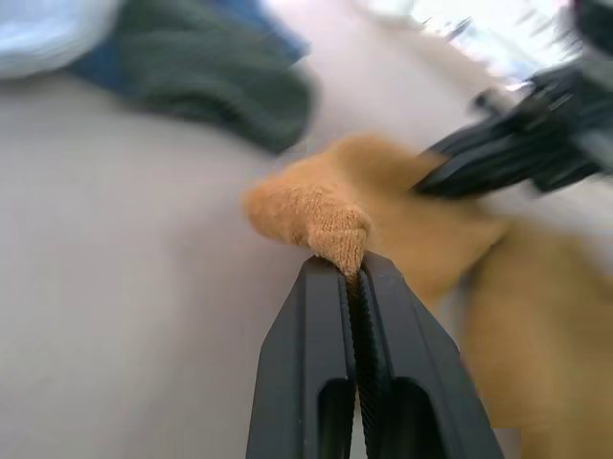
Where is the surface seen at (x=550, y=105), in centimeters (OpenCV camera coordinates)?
(11.0, -5.7, 16.9)

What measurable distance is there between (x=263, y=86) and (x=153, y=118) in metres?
0.051

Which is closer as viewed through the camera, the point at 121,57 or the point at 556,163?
the point at 121,57

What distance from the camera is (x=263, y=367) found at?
61mm

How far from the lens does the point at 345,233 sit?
8.8 centimetres

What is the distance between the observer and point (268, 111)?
17.3 centimetres

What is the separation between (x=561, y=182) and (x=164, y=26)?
8.06 inches

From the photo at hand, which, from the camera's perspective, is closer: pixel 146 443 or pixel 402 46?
pixel 146 443

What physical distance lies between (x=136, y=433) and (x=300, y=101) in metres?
0.154

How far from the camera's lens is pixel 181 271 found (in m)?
0.112

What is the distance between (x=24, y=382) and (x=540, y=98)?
8.41 inches

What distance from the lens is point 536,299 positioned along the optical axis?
16.1cm

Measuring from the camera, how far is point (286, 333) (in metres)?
0.065

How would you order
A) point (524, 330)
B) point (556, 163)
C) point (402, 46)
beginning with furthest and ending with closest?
point (402, 46) > point (556, 163) > point (524, 330)

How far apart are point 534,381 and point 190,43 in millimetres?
189

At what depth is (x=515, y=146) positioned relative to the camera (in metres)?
0.179

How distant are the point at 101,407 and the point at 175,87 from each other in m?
0.125

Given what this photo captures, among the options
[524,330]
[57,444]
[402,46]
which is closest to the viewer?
[57,444]

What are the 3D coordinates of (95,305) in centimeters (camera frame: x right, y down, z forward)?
(-5.4, 1.9, 9.5)

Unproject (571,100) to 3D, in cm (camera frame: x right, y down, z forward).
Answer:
(11.7, -5.8, 16.5)

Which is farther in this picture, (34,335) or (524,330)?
(524,330)

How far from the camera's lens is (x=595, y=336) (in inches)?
6.24

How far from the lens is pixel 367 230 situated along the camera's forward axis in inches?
3.67
